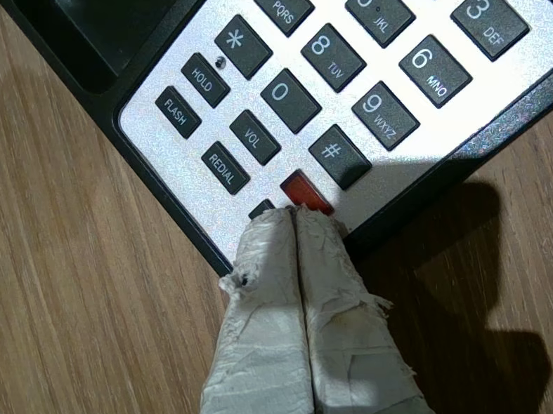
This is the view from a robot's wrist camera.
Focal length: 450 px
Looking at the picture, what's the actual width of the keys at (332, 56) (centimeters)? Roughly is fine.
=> About 1cm
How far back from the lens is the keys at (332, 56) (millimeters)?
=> About 117mm
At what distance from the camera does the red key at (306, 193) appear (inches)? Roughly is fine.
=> About 5in
